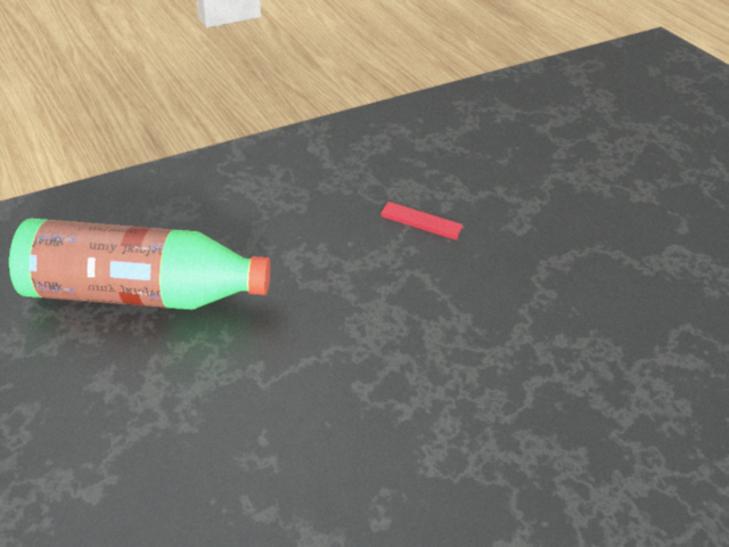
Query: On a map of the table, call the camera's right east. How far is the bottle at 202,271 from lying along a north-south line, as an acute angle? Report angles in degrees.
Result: 89
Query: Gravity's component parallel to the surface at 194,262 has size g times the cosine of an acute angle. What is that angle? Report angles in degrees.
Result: 50
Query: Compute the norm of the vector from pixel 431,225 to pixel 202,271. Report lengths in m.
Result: 0.23
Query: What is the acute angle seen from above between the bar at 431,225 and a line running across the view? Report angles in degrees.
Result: 22
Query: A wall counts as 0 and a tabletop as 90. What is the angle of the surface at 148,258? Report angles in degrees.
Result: 58
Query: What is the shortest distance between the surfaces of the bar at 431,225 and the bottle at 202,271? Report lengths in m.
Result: 0.14
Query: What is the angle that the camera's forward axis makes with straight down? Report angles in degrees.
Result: 45
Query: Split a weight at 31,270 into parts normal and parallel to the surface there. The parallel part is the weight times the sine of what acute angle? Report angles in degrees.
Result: 63
